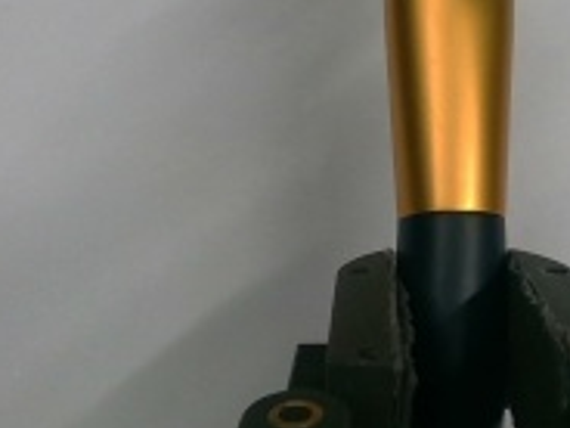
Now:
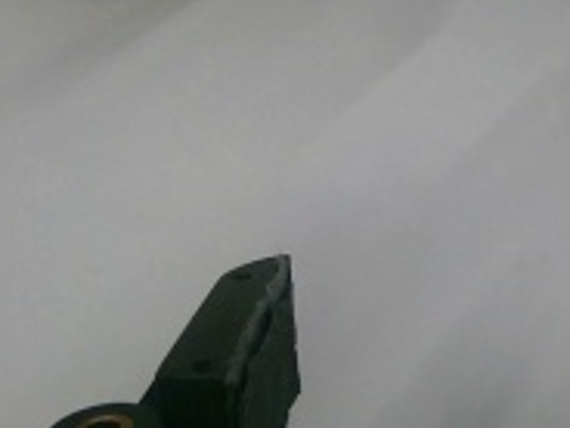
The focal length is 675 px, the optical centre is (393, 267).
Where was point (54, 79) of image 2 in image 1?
[240, 23]
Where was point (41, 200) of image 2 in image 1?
[224, 220]
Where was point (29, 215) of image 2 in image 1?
[208, 241]
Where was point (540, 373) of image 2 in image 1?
out of view
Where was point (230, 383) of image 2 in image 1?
on the gripper
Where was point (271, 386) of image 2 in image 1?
on the gripper
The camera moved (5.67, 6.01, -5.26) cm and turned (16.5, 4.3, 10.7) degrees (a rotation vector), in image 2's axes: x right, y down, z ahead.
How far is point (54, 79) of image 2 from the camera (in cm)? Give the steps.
In image 1: (240, 23)
Lens distortion: small
Corrected for the turn = (240, 23) rotated by (-16.5, -4.3, -10.7) degrees = (171, 259)
Shift in y = 259 - 79 = 180 px
Pixels from centre = 259 - 267 = -8 px
Depth = (focal length * move down - pixels from centre * move ahead) / shift = (675 * 6.01 - (-8) * (-5.26)) / 180 = (4056.75 - 42.08) / 180 = 4014.67 / 180 = 22.3 cm
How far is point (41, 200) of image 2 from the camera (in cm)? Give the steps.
In image 1: (224, 220)
Lens distortion: small
Corrected for the turn = (224, 220) rotated by (-16.5, -4.3, -10.7) degrees = (176, 456)
Shift in y = 456 - 200 = 256 px
Pixels from centre = 456 - 267 = 189 px
Depth = (focal length * move down - pixels from centre * move ahead) / shift = (675 * 6.01 - 189 * (-5.26)) / 256 = (4056.75 - (-994.14)) / 256 = 5050.89 / 256 = 19.7 cm
